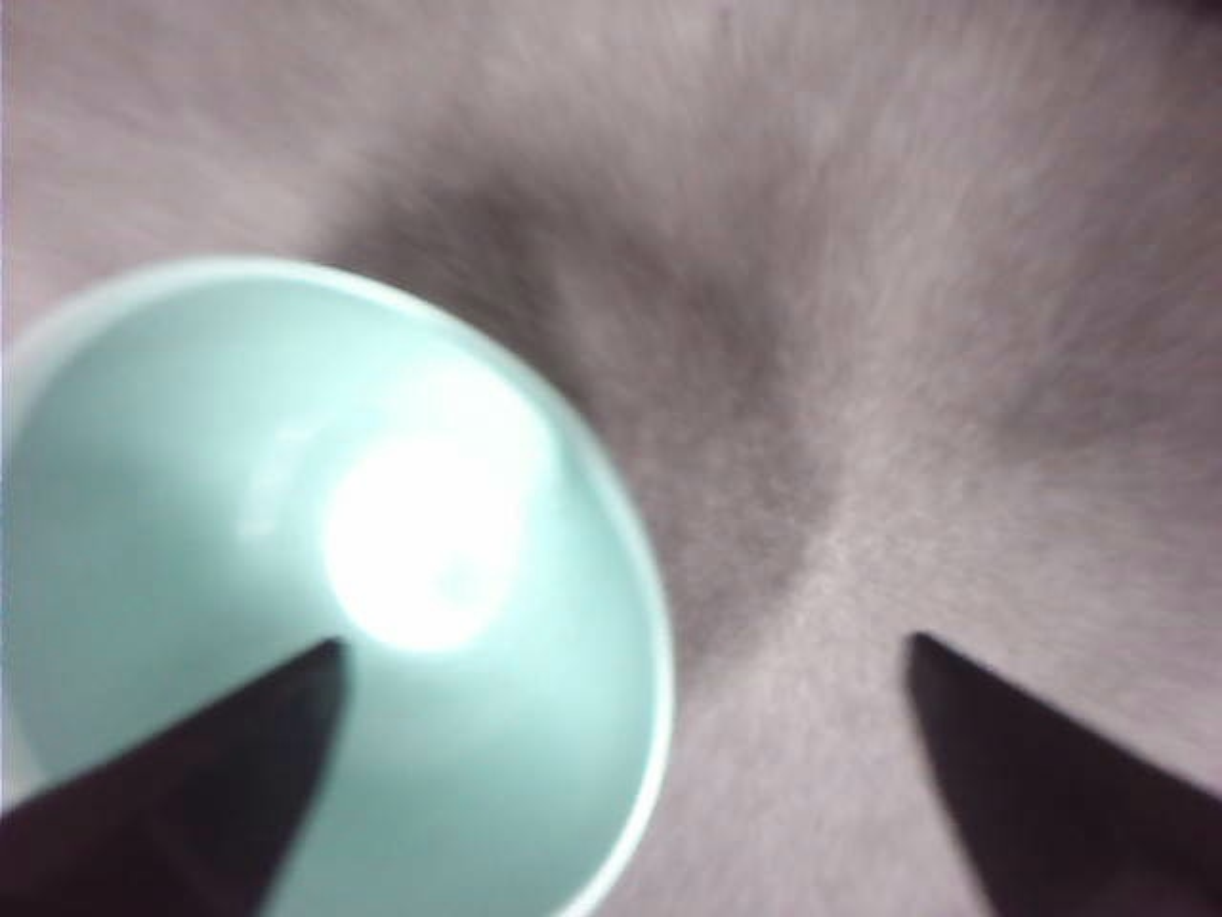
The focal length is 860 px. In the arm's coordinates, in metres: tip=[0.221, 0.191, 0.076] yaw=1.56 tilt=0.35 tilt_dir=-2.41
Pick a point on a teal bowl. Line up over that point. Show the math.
Teal bowl: at (270, 457)
Spot straight below the gripper: (692, 573)
Offset right in the picture ≈ -0.085 m
Offset up in the picture ≈ 0.022 m
Picture right, in the arm's axes = (cos(yaw), sin(yaw)) = (cos(1.56), sin(1.56)) = (0.011, 1.000)
Picture up, in the arm's axes = (-sin(yaw), cos(yaw)) = (-1.000, 0.011)
Move = offset right × picture right + offset up × picture up = -0.085 × (0.011, 1.000) + 0.022 × (-1.000, 0.011) = (-0.023, -0.085) m
Target = tip + move = (0.221, 0.191) + (-0.023, -0.085) = (0.198, 0.106) m
Length of the move = √((-0.023)² + (-0.085)²) = 0.088 m
Lined up to begin with (within 0.02 m)? 0.088 ≥ 0.02, so no
